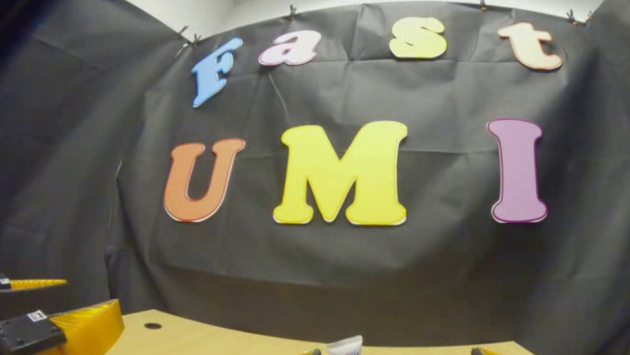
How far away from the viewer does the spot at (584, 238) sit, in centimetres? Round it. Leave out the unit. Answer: 46
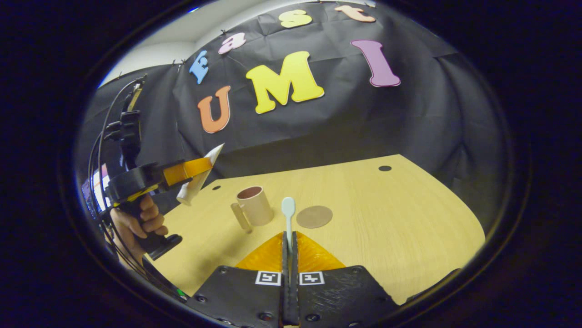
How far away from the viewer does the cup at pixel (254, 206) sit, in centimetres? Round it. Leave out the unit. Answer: 31
